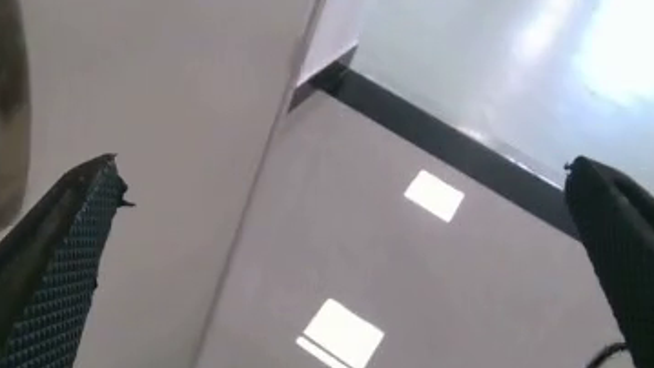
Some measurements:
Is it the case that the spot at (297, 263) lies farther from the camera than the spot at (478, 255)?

No

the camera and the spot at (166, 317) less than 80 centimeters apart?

Yes

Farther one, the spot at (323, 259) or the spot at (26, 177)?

The spot at (323, 259)

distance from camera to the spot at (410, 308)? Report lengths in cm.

121.5 centimeters

